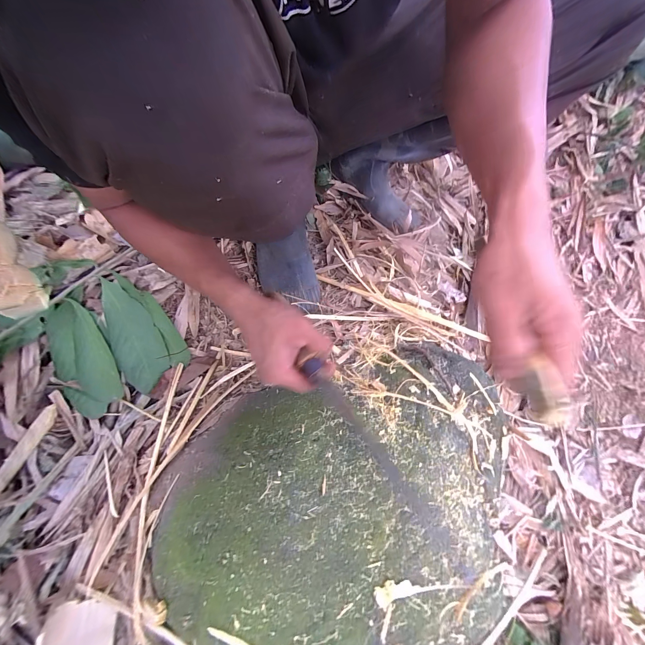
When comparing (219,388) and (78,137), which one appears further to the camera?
(219,388)

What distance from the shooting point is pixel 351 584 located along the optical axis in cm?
29.9

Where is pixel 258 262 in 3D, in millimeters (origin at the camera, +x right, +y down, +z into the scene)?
(-124, -117, 544)

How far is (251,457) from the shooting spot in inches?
13.89

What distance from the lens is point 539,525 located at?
2.141 feet

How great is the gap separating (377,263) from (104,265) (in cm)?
47.8

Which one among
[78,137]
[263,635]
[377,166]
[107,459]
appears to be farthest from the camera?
[377,166]

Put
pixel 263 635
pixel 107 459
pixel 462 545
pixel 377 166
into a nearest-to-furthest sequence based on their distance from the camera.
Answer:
1. pixel 263 635
2. pixel 462 545
3. pixel 107 459
4. pixel 377 166

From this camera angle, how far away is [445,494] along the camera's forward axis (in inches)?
13.18

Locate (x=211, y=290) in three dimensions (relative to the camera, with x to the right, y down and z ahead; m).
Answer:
(-0.125, -0.036, 0.317)

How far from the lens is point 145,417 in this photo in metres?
0.461

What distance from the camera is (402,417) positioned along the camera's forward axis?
376 mm

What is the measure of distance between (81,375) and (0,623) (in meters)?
0.330

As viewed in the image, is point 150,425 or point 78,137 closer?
point 78,137

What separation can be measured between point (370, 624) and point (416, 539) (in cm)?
9.5

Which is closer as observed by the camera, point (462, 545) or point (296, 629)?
point (296, 629)

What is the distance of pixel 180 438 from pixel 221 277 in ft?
0.917

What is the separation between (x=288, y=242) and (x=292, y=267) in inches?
1.81

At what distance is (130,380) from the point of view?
0.464m

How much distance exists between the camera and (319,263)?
57.7 centimetres

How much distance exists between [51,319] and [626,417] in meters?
1.353

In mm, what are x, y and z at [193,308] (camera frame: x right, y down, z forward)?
(-231, -24, 501)

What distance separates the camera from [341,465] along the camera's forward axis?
0.344 metres
